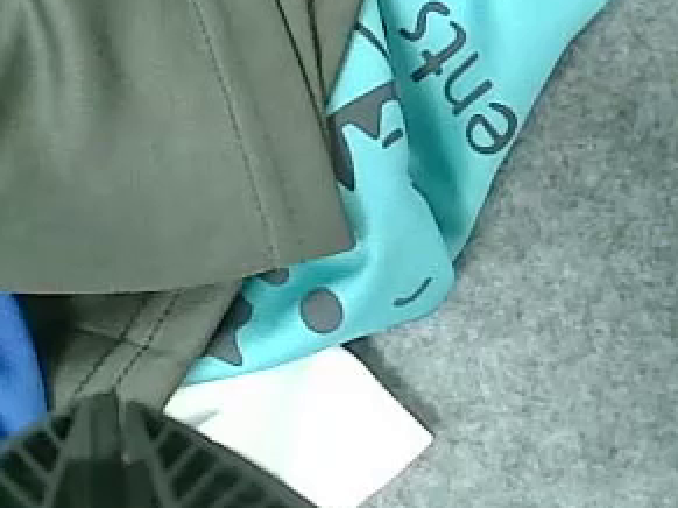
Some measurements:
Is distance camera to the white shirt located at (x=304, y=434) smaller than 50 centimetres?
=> yes
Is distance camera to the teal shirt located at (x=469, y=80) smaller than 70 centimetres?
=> yes
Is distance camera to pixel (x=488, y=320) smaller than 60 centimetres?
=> yes
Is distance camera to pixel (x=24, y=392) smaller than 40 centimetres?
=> yes
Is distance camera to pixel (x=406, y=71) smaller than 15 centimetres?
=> no
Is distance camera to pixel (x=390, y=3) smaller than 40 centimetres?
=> yes
